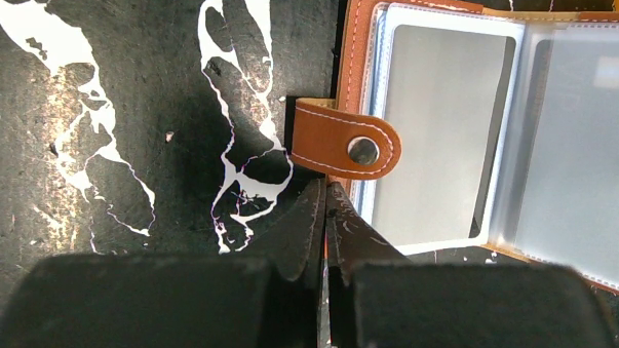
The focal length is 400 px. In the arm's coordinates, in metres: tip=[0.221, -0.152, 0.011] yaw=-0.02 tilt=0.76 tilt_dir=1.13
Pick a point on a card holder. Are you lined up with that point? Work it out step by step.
Card holder: at (520, 113)
Where the gripper would land, going straight down: (320, 187)
Gap right in the image: about 0.079 m
Gap up in the image: about 0.029 m
Image right, in the arm's axes = (cos(yaw), sin(yaw)) = (cos(-0.02), sin(-0.02)) = (1.000, -0.020)
Image up, in the arm's axes = (-sin(yaw), cos(yaw)) = (0.020, 1.000)
Move = gap right * image right + gap up * image up = 0.079 * (1.000, -0.020) + 0.029 * (0.020, 1.000) = (0.080, 0.027) m
New position = tip + move = (0.221, -0.152) + (0.080, 0.027) = (0.301, -0.125) m
Distance to move = sqrt(0.080^2 + 0.027^2) = 0.084 m
Lined up (within 0.02 m)? 0.084 >= 0.02, so no
